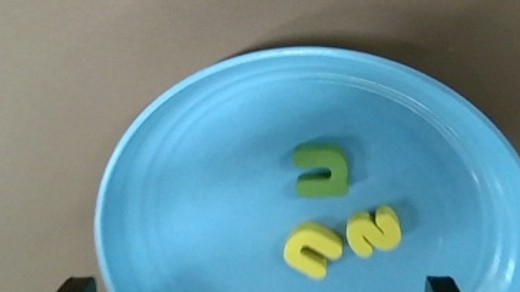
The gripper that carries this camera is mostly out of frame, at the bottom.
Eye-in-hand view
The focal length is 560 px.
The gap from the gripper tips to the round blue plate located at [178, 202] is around 111 mm.
